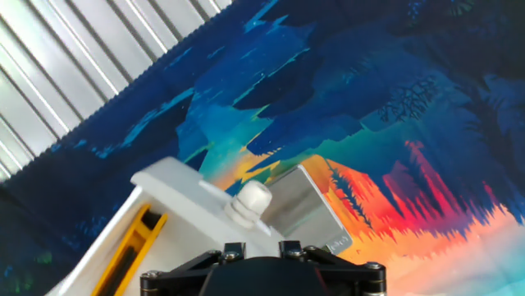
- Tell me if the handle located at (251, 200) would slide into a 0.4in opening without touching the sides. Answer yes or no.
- No
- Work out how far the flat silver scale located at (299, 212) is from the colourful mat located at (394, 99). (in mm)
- About 167mm
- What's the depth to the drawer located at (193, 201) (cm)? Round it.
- About 27cm
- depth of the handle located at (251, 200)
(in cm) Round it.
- About 28cm
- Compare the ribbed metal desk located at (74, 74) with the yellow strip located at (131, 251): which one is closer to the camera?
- The yellow strip
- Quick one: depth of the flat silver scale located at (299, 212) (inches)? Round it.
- About 17in
